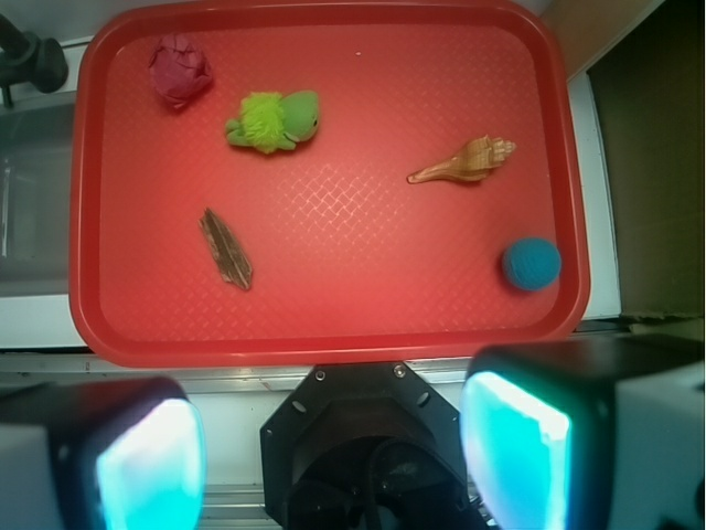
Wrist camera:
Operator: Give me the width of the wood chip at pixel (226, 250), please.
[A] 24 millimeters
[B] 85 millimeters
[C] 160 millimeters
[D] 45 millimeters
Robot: [A] 24 millimeters
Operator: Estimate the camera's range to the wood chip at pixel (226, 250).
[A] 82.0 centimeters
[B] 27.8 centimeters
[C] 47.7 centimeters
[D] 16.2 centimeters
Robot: [B] 27.8 centimeters
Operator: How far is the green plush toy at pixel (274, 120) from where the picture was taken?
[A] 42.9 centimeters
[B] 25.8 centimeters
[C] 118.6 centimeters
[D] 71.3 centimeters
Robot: [B] 25.8 centimeters
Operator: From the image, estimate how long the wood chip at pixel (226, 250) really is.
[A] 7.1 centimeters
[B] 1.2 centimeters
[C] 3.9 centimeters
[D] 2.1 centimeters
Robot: [A] 7.1 centimeters
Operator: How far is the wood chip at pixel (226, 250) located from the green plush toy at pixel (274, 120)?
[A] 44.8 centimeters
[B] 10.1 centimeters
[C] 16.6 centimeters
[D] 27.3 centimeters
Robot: [B] 10.1 centimeters
